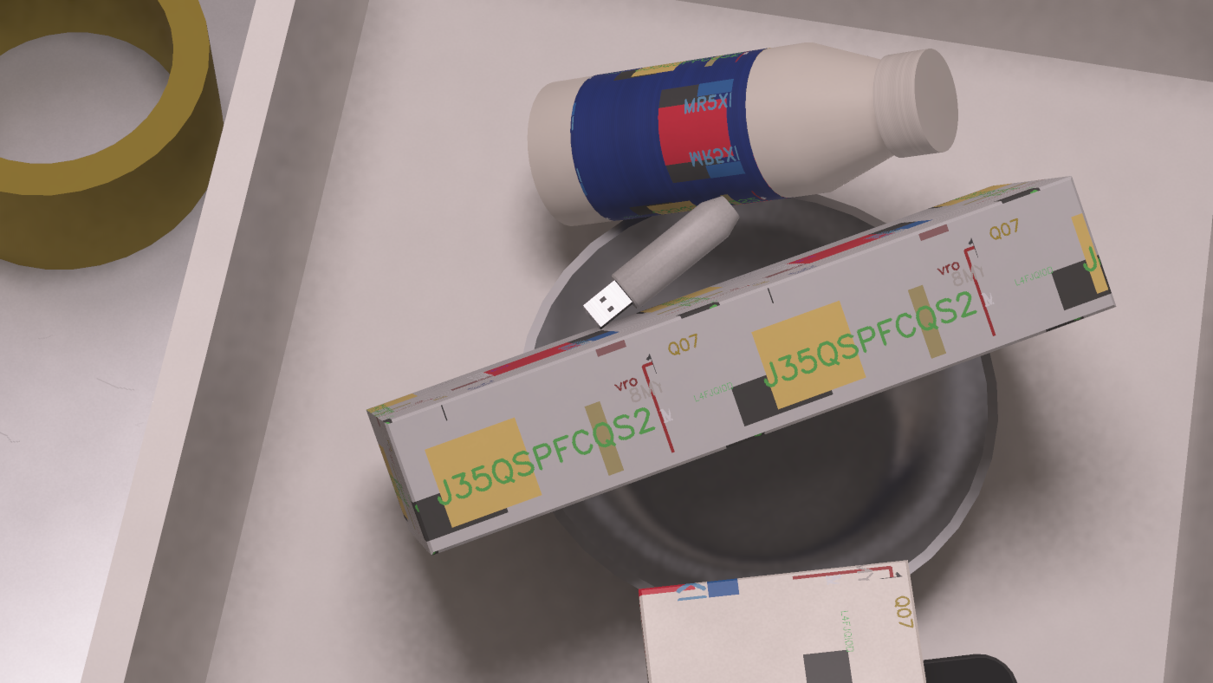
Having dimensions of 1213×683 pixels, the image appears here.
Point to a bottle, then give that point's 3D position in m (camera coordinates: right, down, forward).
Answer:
(732,129), at (0.036, -0.061, 0.985)

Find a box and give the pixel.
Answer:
(739,360)

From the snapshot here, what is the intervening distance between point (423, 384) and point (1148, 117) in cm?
24.9

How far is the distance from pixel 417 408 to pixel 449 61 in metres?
0.220

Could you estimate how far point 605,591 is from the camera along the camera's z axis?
1016mm

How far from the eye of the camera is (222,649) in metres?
1.006

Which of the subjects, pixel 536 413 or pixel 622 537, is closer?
pixel 536 413

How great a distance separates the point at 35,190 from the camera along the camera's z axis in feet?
3.357

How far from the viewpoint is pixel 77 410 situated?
3.425 feet

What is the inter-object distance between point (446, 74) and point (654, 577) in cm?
19.6

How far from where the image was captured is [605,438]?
904 mm

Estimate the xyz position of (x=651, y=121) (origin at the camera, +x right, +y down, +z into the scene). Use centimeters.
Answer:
(1.3, -6.4, 99.8)

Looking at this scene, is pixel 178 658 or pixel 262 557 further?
pixel 262 557

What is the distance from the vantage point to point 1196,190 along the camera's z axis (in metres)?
1.079

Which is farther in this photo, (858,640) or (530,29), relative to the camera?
(530,29)

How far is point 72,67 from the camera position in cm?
109.8

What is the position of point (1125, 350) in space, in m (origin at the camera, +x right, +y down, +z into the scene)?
(0.161, 0.003, 1.054)

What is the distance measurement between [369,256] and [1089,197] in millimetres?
228

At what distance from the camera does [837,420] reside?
1037mm
